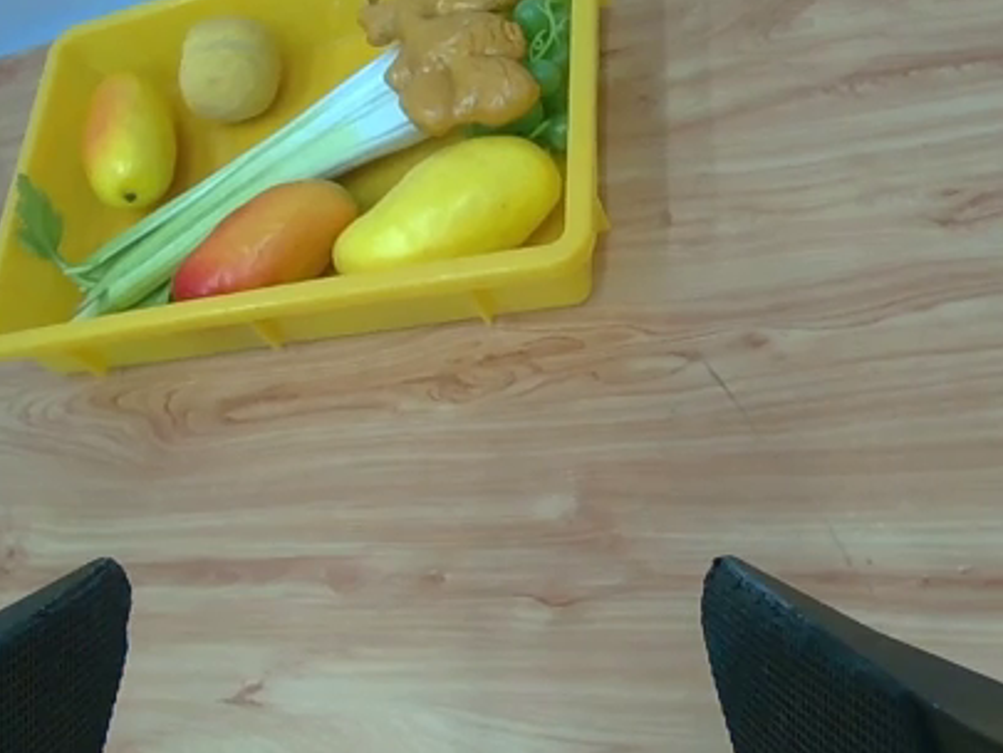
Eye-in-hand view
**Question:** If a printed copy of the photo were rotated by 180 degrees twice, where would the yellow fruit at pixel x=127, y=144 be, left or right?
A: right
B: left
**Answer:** B

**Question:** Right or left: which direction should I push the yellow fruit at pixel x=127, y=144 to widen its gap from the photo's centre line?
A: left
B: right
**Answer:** A

